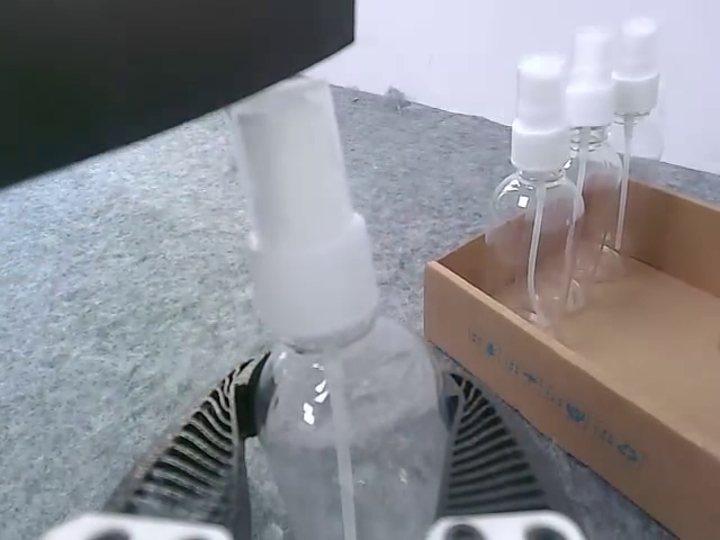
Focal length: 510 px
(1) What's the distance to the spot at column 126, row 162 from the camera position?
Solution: 19.5 inches
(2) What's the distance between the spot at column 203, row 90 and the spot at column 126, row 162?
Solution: 19.2 inches
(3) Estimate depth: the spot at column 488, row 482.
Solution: 3.5 inches
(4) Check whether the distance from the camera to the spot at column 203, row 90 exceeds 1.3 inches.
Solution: Yes
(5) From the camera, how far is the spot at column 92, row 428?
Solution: 10.1 inches
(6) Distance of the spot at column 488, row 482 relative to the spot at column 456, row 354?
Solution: 7.3 inches
